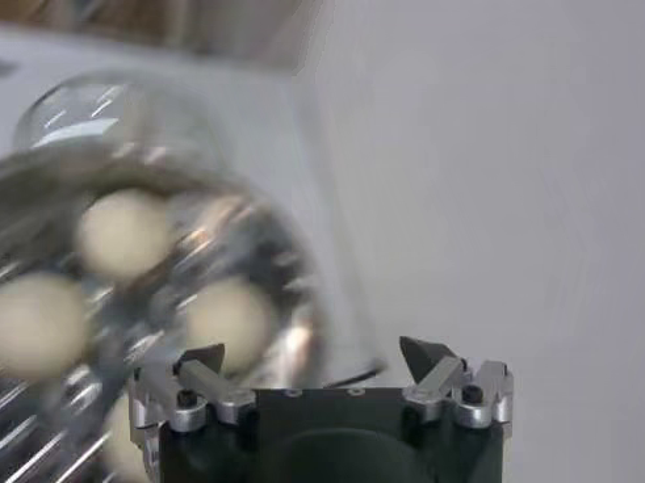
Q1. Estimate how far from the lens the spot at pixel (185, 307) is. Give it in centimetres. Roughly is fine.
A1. ~37cm

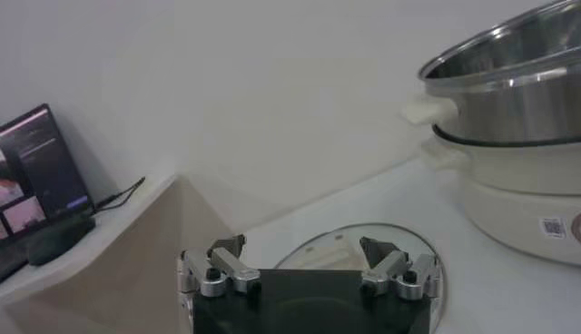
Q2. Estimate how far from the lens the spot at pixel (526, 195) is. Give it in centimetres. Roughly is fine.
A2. ~29cm

